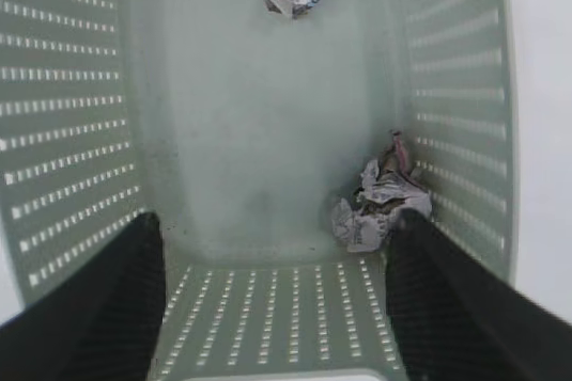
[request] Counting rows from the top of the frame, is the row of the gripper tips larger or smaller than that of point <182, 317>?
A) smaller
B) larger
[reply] A) smaller
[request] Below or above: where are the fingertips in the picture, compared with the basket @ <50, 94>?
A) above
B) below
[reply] B) below
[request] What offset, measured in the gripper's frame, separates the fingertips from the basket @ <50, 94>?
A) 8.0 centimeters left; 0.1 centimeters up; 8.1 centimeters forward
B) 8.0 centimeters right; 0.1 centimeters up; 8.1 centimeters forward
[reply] A) 8.0 centimeters left; 0.1 centimeters up; 8.1 centimeters forward
